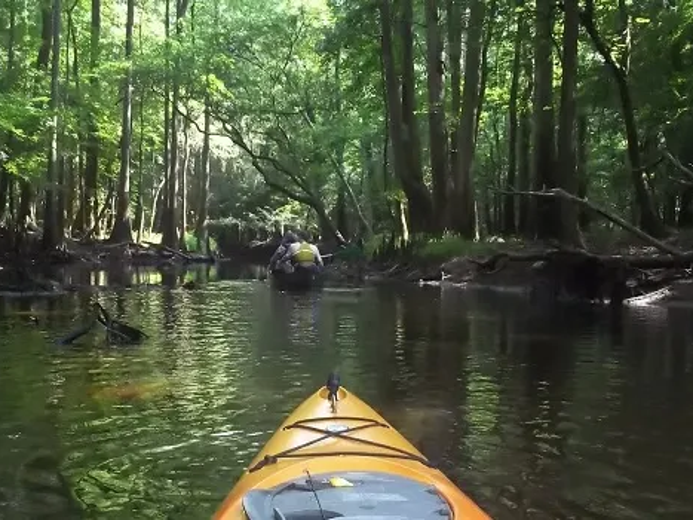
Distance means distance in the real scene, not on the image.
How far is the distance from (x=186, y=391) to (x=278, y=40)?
26111 millimetres

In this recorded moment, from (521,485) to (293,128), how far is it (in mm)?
30107

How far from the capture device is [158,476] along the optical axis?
5.82m

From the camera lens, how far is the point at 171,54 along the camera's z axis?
3077 cm

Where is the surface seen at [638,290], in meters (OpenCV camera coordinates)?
(5.48, 0.57, 16.99)

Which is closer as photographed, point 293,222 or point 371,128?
point 371,128

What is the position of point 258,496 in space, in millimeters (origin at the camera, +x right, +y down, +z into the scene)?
(-353, 953, 3636)

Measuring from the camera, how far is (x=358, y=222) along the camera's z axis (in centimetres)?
4235

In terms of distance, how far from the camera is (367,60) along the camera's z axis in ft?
96.3

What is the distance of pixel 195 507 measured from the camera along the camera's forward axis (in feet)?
17.1

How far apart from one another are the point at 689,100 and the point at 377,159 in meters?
18.8

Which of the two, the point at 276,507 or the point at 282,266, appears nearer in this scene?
the point at 276,507

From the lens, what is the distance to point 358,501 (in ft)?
11.9

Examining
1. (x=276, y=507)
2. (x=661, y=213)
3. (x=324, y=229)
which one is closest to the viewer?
(x=276, y=507)

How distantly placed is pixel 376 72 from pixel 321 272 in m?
11.0

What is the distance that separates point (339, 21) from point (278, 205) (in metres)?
21.2

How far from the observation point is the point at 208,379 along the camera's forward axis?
910 cm

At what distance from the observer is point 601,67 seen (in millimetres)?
21812

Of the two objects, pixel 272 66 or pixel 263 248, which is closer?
pixel 272 66

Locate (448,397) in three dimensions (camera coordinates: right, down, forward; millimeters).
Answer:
(954, 1279, 8429)

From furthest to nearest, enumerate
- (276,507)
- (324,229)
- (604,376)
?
1. (324,229)
2. (604,376)
3. (276,507)

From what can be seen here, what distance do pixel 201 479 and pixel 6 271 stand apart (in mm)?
15042

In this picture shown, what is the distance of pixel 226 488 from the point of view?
5.58m
